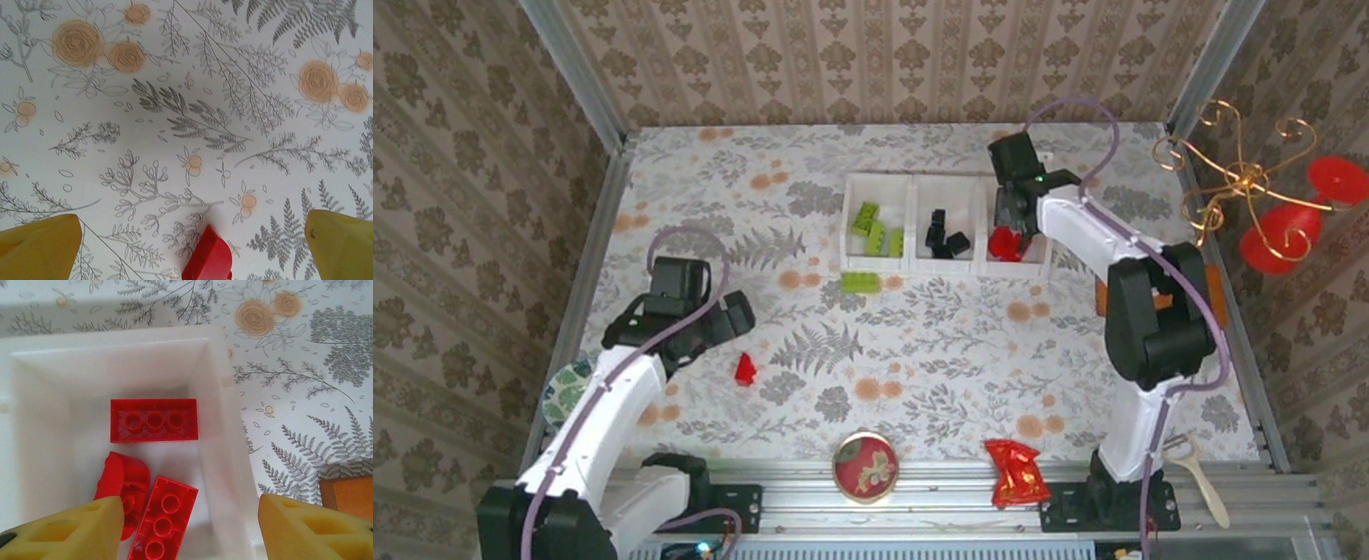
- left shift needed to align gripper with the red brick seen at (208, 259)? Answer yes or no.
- No.
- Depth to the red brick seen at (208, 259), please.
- 0.157 meters.
